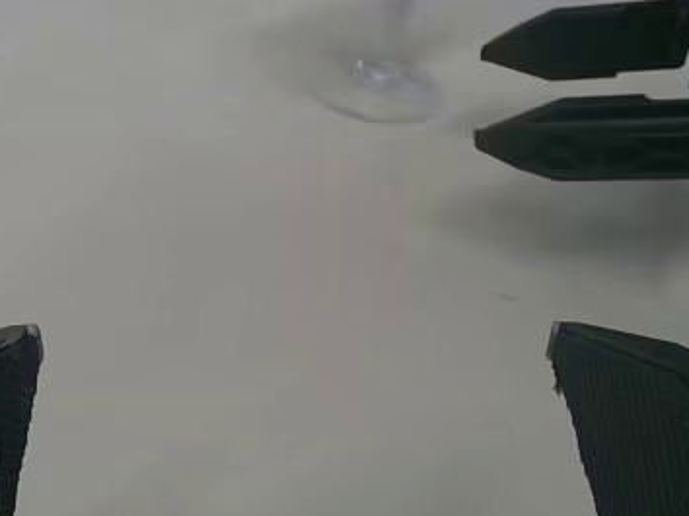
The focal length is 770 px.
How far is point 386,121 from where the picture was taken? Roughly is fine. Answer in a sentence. Seen from the camera, point 386,121 lies at a depth of 14 inches.
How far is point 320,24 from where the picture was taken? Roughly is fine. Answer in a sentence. Seen from the camera, point 320,24 lies at a depth of 16 inches.
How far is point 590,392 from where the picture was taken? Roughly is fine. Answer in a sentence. Seen from the camera, point 590,392 lies at a depth of 4 inches.
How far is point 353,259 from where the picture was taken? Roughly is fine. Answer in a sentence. Seen from the camera, point 353,259 lies at a depth of 11 inches.
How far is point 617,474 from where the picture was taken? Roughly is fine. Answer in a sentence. Seen from the camera, point 617,474 lies at a depth of 4 inches.
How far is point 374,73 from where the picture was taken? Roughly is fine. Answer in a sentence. Seen from the camera, point 374,73 lies at a depth of 15 inches.
